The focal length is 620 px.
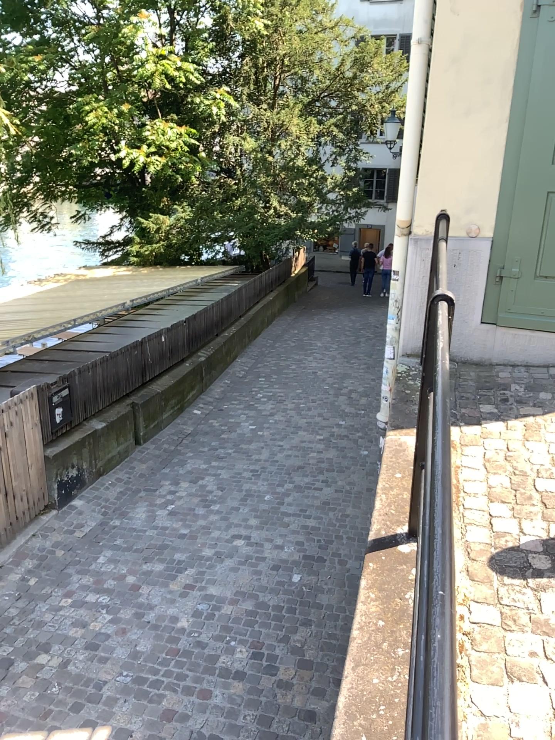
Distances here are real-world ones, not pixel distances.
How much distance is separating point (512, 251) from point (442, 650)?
3.37 metres

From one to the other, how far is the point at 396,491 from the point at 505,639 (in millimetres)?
685

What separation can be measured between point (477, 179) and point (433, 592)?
327 cm

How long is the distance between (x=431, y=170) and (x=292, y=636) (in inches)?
124

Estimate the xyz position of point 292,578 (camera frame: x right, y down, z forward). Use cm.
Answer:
(10, 164, 484)

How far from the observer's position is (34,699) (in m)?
3.66

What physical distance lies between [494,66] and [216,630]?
3.93 meters

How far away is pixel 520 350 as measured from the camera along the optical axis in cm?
378

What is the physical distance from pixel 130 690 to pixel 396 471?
7.81 feet

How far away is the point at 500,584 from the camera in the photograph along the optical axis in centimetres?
211

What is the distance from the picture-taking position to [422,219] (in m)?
3.81

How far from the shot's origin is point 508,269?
3.70 metres

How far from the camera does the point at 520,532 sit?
2.36 meters

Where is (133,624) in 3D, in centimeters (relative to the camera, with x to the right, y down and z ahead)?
(-102, 179, 432)

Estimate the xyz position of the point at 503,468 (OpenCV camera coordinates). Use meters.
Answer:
(1.00, 0.45, 2.76)

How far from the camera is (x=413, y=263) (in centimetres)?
400

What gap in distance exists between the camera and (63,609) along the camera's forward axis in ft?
14.7

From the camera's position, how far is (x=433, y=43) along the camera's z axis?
11.5 feet
